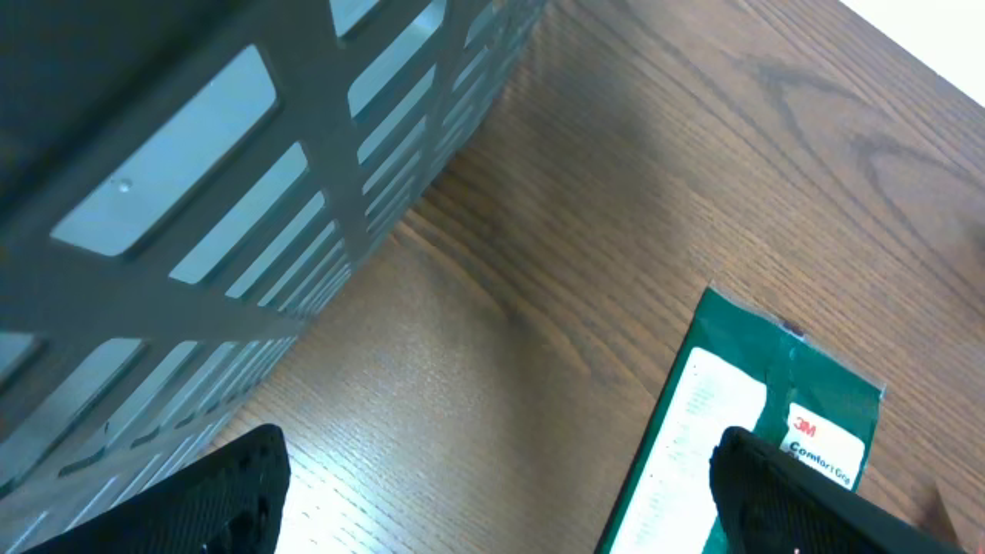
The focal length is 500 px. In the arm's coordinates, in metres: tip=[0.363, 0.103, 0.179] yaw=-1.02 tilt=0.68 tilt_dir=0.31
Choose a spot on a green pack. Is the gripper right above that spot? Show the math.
Green pack: pixel (754, 379)
Where the gripper would land: (428, 406)
Error right in the image ≈ 0.198 m
Error up in the image ≈ 0.016 m
Image right, in the arm's axes = (cos(yaw), sin(yaw)) = (cos(-1.02), sin(-1.02)) = (0.523, -0.852)
Image up, in the arm's axes = (-sin(yaw), cos(yaw)) = (0.852, 0.523)
Move = error right × image right + error up × image up = 0.198 × (0.523, -0.852) + 0.016 × (0.852, 0.523) = (0.117, -0.160) m
New position = tip + move = (0.363, 0.103) + (0.117, -0.160) = (0.480, -0.057) m
Distance to move = √(0.117² + (-0.160)²) = 0.198 m
Lined up (within 0.02 m)? 0.198 ≥ 0.02, so no
